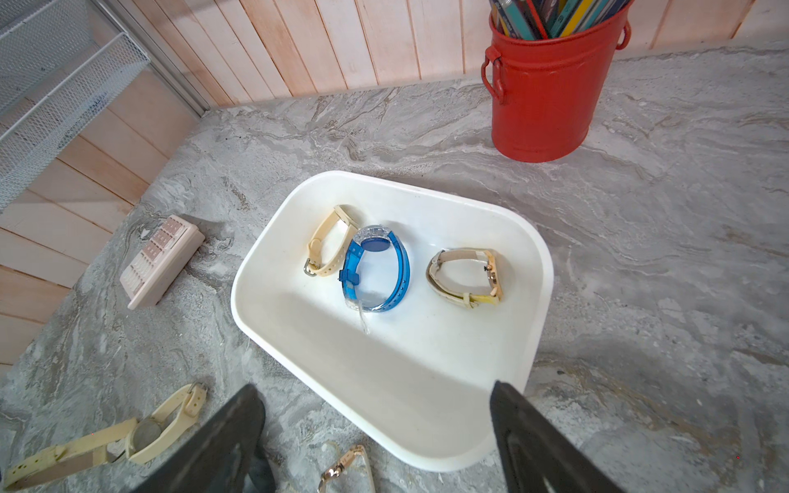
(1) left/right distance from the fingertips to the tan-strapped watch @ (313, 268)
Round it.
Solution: left 7 cm
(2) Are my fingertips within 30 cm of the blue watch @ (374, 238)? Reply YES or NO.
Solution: YES
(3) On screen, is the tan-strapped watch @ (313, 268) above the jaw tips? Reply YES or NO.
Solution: YES
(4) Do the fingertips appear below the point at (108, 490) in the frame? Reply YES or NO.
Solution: NO
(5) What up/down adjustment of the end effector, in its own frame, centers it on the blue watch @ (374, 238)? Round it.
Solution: down 3 cm
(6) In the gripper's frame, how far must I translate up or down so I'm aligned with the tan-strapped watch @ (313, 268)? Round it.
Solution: down 7 cm
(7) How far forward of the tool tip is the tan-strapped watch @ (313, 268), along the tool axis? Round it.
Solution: ~20 cm
